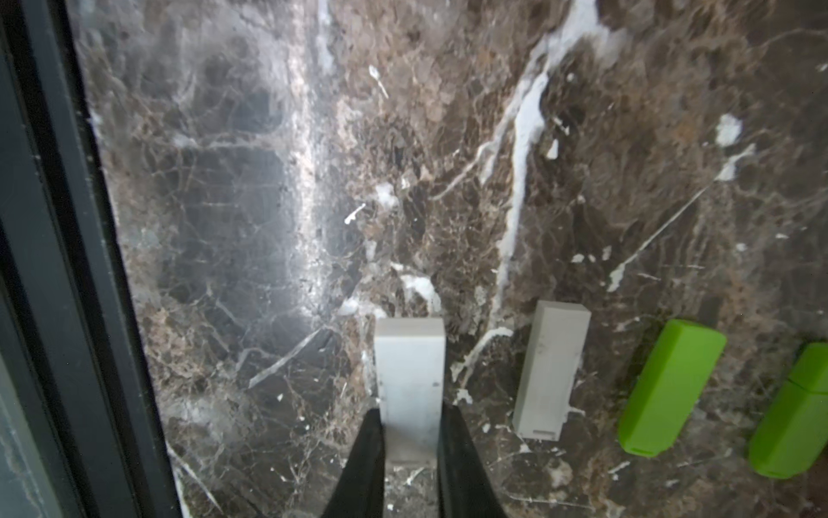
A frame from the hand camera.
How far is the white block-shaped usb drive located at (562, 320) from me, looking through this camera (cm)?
10.9
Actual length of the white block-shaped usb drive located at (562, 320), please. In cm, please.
5.7
